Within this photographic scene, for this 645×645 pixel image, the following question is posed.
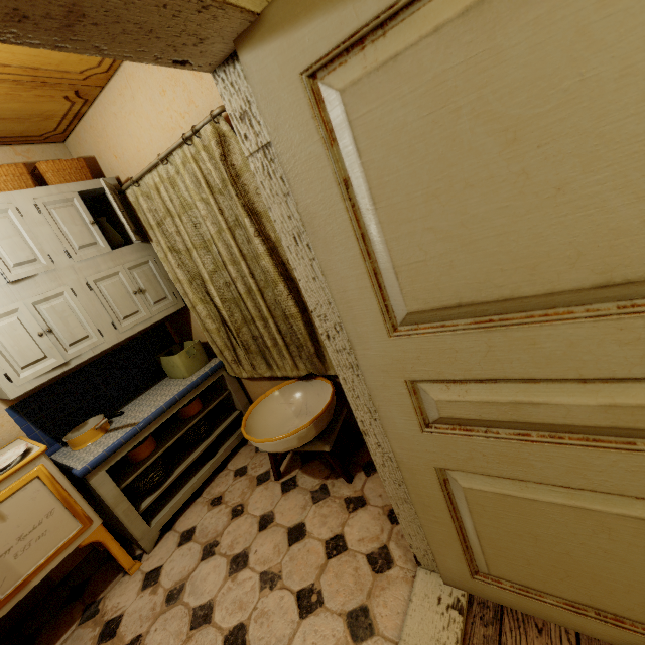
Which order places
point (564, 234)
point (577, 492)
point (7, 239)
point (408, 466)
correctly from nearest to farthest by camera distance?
point (564, 234) < point (577, 492) < point (408, 466) < point (7, 239)

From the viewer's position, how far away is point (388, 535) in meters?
1.75

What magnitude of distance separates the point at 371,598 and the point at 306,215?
173 cm

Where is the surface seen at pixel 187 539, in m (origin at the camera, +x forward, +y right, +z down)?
(2.24, -0.94, 1.51)

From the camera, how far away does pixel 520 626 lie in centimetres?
125

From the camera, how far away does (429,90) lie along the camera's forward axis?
629 millimetres

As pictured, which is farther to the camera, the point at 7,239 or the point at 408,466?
the point at 7,239

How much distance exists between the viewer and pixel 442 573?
1400 mm

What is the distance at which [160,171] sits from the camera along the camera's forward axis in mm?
2143

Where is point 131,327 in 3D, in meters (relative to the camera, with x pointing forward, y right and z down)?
(2.46, -1.46, 0.03)

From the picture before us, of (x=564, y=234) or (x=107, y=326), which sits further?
(x=107, y=326)

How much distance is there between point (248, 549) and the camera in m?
1.99

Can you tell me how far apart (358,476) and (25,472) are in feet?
6.40

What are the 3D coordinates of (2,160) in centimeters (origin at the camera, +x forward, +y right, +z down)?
(235, -233, -118)

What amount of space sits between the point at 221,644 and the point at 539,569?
4.95 feet

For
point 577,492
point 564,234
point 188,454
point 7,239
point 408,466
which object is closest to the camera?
point 564,234

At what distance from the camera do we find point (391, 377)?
3.34ft

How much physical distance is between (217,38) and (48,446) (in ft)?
9.40

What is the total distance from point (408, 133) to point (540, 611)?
5.53 feet

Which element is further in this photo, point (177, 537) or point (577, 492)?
point (177, 537)

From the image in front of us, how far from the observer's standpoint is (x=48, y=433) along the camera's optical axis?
93.4 inches

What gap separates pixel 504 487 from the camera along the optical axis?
1018mm

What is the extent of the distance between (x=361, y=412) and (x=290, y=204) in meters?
0.77
